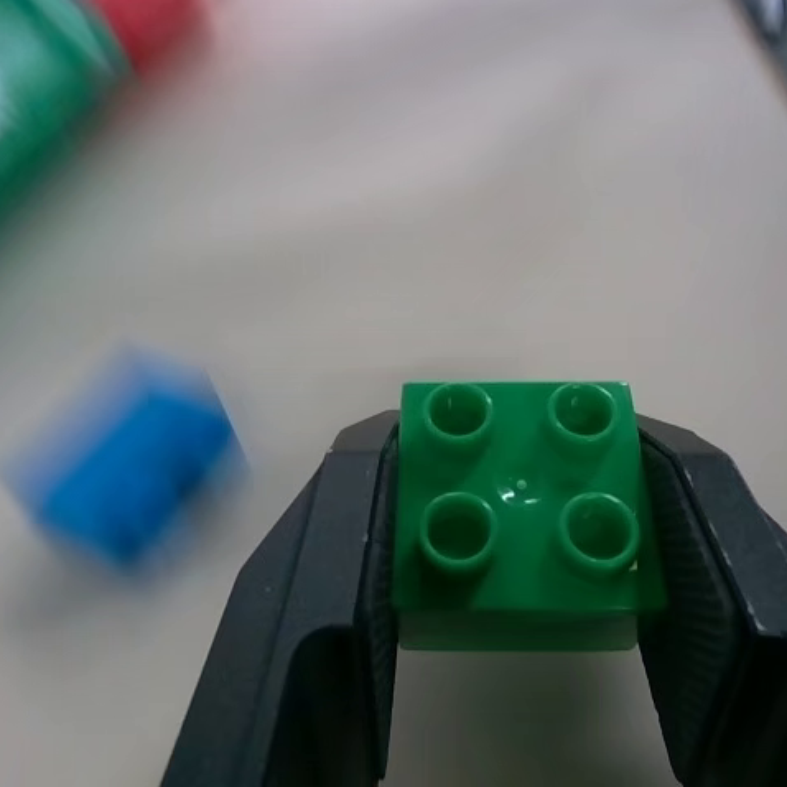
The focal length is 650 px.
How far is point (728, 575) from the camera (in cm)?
6.4
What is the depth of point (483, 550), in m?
0.075
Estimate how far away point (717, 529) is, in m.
0.068
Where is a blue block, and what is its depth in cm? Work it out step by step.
Position in the image: (107, 474)
Opposite edges: (50, 533), (209, 382)
Span in the image = √((209 - 50)² + (533 - 382)²) = 219 px
Real span ≈ 3.9 cm
Depth = focal length · real span / span in the image = 650 · 3.9 / 219 = 11.6 cm
